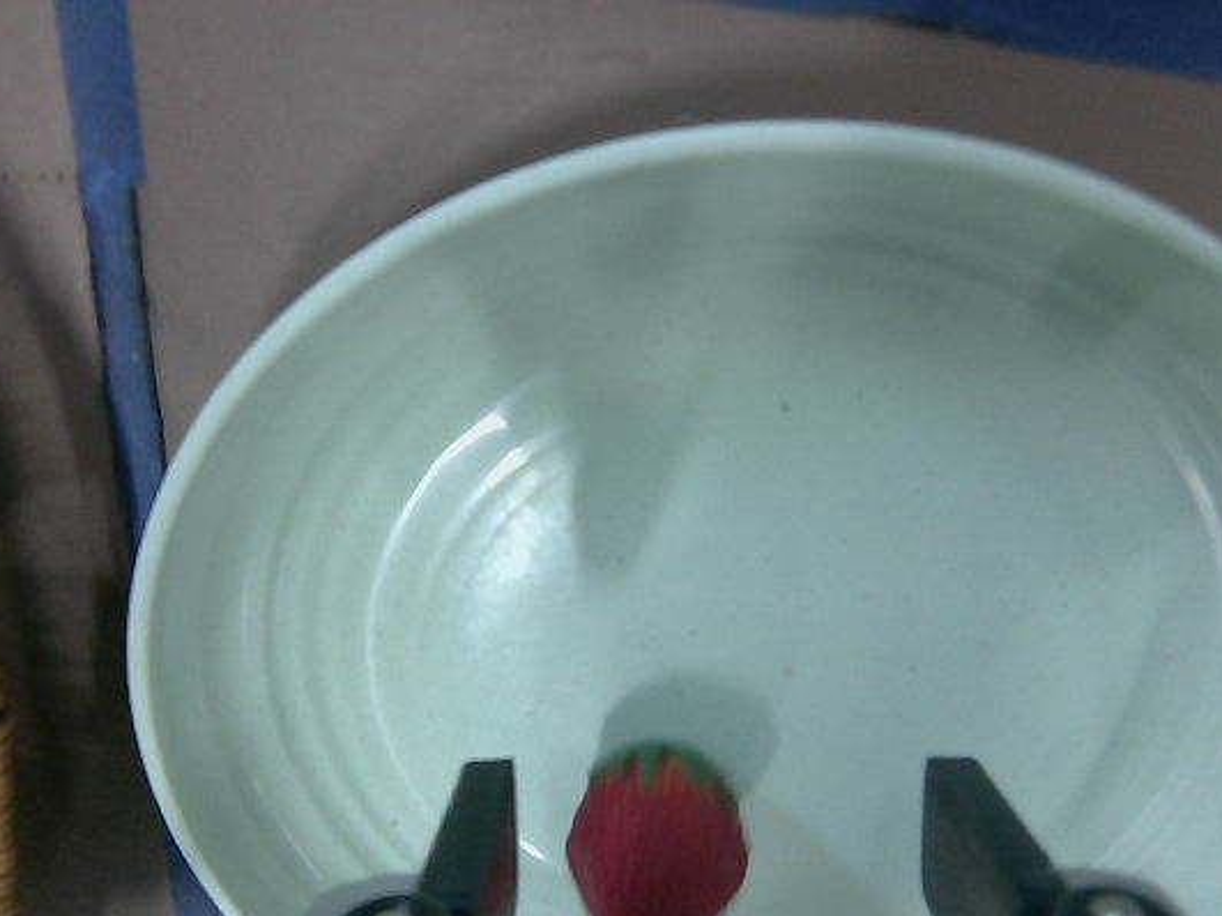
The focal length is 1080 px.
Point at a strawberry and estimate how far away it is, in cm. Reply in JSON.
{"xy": [659, 852], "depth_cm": 18.6}
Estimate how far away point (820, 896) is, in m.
0.209
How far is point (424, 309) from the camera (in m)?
0.137
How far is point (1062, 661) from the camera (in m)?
0.175
